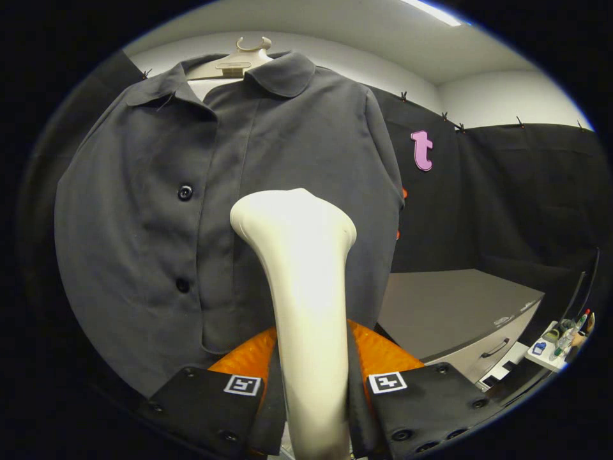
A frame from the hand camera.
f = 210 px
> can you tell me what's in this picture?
a wide-angle view of a gripper with orange fingers and a pale, smooth object between them, in front of a dark grey button-up shirt on a hanger, with black curtains, a pink letter t and a grey-topped cabinet behind.
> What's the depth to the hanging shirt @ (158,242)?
15.8 centimeters
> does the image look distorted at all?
yes, fisheye curving with dark corners
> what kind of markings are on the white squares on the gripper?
black and white tag patterns
